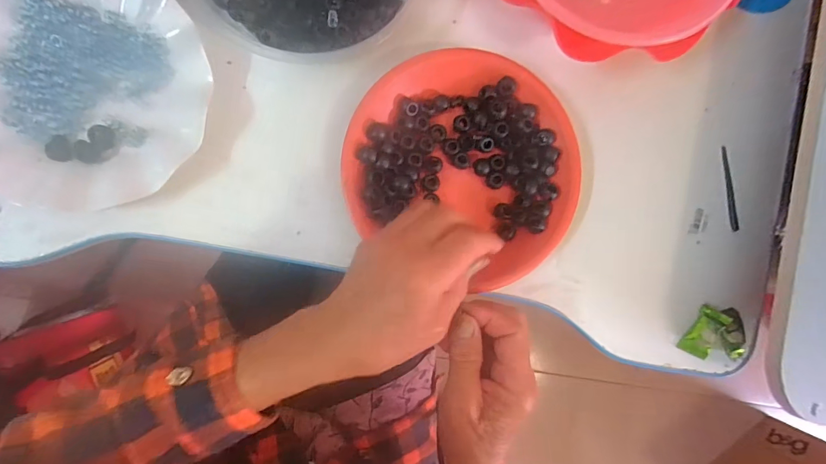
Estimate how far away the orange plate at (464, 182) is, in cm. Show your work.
Edge pixels: (471, 48), (471, 292)
True span ≈ 20.6 cm
Apparent span = 292 − 48 = 244 px
Focal length ≈ 410 px
Depth = focal length × true span / apparent span = 410 × 20.6 / 244 = 34.6 cm
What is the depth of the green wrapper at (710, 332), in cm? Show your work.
Edge pixels: (677, 343), (745, 343)
True span ≈ 6.4 cm
Apparent span = 745 − 677 = 68 px
Depth = focal length × true span / apparent span = 410 × 6.4 / 68 = 38.6 cm
